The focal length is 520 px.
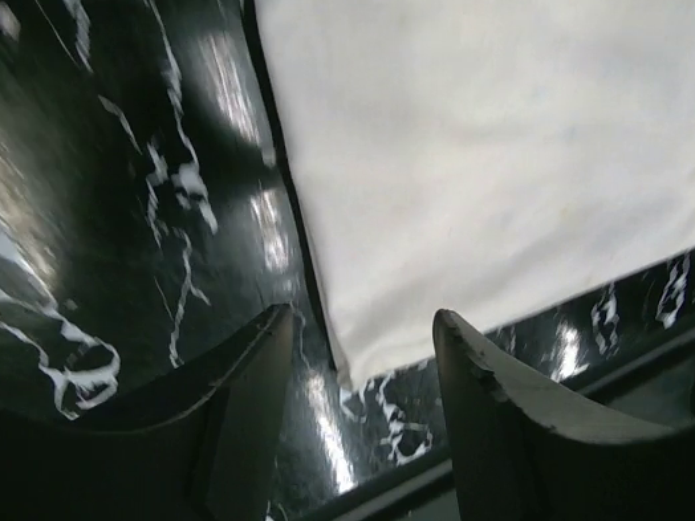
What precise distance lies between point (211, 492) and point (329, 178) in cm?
14.3

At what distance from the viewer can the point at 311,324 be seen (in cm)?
24.0

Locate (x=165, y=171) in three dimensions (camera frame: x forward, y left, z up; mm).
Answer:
(190, 66, 32)

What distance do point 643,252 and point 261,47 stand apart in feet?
0.80

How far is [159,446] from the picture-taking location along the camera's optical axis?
0.06 meters

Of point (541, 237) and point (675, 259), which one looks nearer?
point (541, 237)

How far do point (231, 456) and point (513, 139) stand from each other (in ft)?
0.63

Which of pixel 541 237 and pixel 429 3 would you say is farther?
pixel 541 237

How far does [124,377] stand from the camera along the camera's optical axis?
21.5 cm

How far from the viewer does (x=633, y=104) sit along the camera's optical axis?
252 millimetres

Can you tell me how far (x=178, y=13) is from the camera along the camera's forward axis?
6.77 inches

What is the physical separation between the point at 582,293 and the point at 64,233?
27.6cm

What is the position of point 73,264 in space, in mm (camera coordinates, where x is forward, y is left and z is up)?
(190, 99, -1)

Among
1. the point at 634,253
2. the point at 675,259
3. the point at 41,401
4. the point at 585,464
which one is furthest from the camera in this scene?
the point at 675,259

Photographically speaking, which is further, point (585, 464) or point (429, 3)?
point (429, 3)

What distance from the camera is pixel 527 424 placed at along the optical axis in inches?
2.70

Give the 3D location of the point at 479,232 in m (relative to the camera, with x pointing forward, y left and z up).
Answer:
(0.240, -0.062, 0.013)

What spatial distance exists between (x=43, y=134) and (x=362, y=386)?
17.8cm

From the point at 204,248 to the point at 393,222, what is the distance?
3.06 inches

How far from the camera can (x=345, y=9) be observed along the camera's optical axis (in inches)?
7.11

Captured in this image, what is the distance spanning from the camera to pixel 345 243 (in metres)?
0.21

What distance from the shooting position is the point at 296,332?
9.39 inches

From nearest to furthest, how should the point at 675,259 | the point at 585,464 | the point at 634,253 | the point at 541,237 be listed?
the point at 585,464, the point at 541,237, the point at 634,253, the point at 675,259
